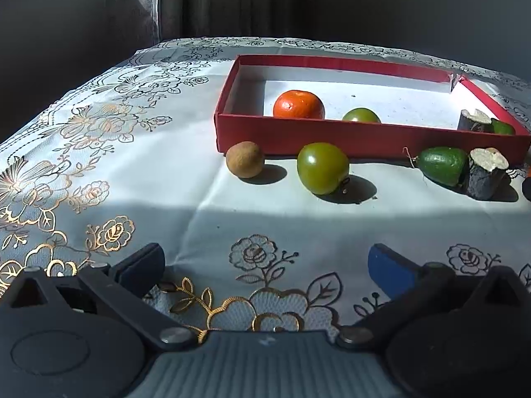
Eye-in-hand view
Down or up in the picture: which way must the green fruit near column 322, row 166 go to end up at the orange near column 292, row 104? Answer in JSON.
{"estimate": "up"}
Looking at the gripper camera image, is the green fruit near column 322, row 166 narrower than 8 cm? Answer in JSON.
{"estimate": true}
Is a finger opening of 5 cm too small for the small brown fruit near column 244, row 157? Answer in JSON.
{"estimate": false}
